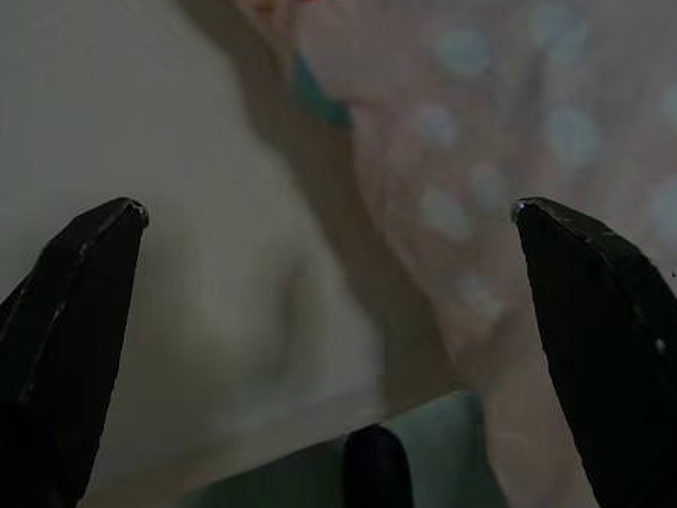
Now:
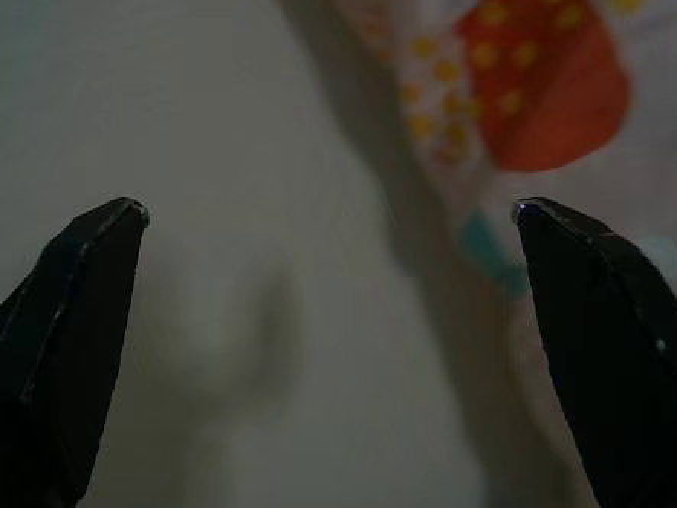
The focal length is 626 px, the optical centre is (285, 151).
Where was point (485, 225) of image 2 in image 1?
[307, 65]
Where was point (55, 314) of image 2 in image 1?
on the gripper
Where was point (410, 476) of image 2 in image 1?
[308, 347]
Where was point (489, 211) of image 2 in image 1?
[307, 49]
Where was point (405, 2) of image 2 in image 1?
out of view
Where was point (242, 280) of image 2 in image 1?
[108, 191]
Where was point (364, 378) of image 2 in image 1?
[247, 262]
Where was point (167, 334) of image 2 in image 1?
hidden
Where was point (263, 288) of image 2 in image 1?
[131, 194]
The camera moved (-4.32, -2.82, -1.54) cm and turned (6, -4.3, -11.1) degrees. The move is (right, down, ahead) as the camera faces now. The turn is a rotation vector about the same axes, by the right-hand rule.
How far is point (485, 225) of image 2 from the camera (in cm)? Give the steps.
In image 1: (307, 65)
Lens distortion: small
Corrected for the turn = (307, 65) rotated by (-6, 4.3, 11.1) degrees = (363, 141)
Parallax in x = 363 - 485 = -122 px
Pixels from centre = 363 - 285 = 78 px
Depth = (focal length * move right - pixels from centre * move ahead) / parallax = (626 * (-4.32) - 78 * (-1.54)) / (-122) = (-2704.32 - (-120.12)) / (-122) = -2584.2 / (-122) = 21.2 cm
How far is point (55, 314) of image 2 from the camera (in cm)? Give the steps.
In image 1: it moves with the camera, so can't triangulate
Depth by eye ~ 7.4 cm
